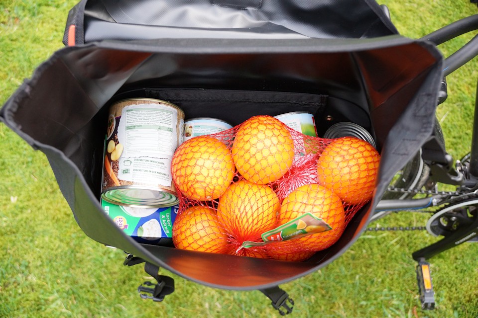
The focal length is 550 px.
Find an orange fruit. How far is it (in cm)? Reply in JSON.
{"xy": [263, 149], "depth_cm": 64.7}
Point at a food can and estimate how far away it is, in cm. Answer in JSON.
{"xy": [141, 153], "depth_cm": 66.0}
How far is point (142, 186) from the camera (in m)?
0.66
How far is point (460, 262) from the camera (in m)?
0.99
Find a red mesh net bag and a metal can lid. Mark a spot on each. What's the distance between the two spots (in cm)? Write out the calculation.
Red mesh net bag: at (268, 190), depth ≈ 66.7 cm
Metal can lid: at (140, 197), depth ≈ 69.8 cm
Gap across the image ≈ 16.2 cm
Depth gap = 69.8 - 66.7 = 3.1 cm
Distance = √(gap across the image² + depth gap²) = √(16.2² + 3.1²) = 16.5 cm
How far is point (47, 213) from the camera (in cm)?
100.8
